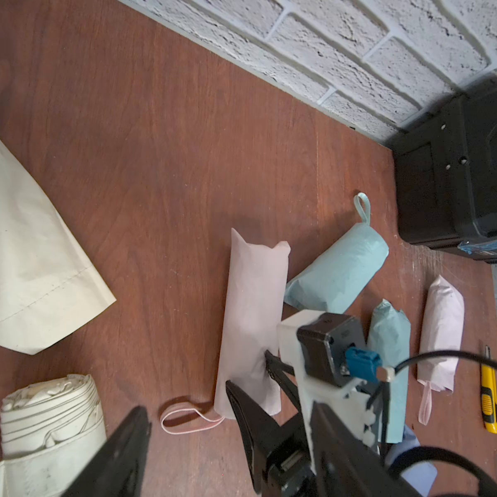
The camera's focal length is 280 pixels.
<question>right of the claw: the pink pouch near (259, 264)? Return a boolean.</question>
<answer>true</answer>
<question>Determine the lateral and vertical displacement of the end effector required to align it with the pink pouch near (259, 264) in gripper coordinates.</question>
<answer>right: 2.7 centimeters and down: 4.7 centimeters</answer>
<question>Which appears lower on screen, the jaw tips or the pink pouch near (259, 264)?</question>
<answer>the jaw tips</answer>
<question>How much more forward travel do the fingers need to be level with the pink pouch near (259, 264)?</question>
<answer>around 18.6 centimeters</answer>
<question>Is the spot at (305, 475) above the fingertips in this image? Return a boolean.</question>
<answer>false</answer>
